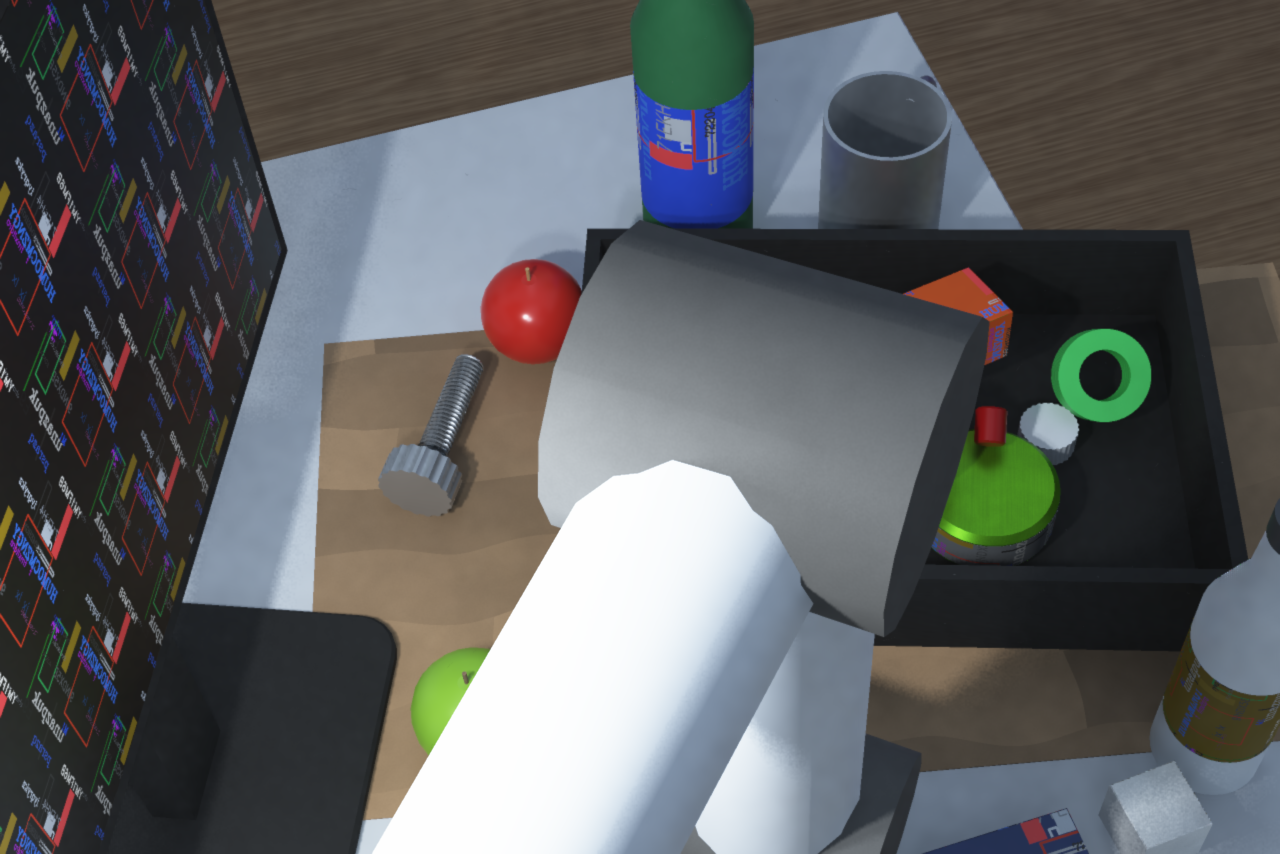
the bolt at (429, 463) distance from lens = 108.4 centimeters
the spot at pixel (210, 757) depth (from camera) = 100.9 centimeters
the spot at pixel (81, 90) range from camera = 76.3 centimeters
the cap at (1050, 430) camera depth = 110.8 centimeters
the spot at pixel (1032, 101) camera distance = 263.0 centimeters
